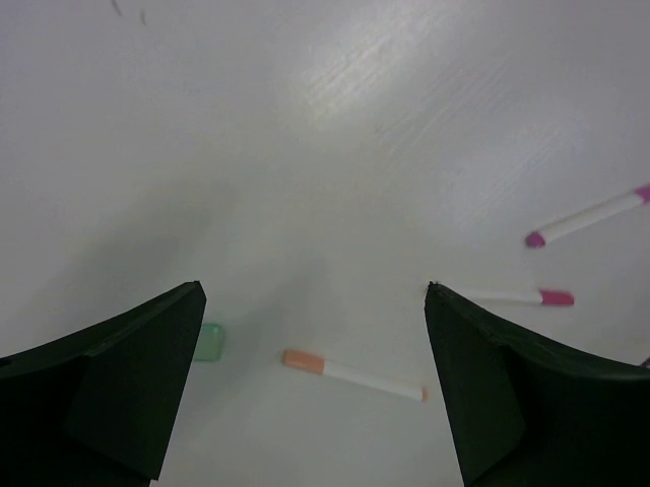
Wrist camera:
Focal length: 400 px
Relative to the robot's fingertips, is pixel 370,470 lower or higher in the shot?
In the shot, pixel 370,470 appears lower than the robot's fingertips.
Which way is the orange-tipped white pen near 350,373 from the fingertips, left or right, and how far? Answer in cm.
About 2.4 centimetres to the right.
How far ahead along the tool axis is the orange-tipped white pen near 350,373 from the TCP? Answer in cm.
Looks like 4.0 centimetres.
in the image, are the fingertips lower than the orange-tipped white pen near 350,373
No.
